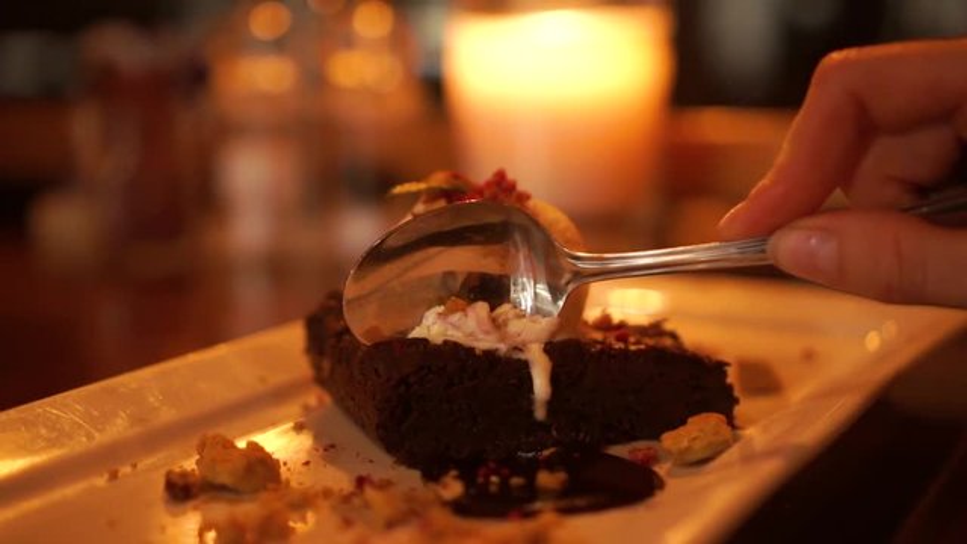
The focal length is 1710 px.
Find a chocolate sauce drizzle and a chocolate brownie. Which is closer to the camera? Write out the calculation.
Chocolate sauce drizzle: at (564, 491), depth ≈ 35.6 cm
Chocolate brownie: at (499, 390), depth ≈ 39.3 cm
Comparison: 35.6 < 39.3
Closer to the camera: chocolate sauce drizzle
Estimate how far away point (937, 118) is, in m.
0.43
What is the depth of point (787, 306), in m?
0.50
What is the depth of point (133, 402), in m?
0.41
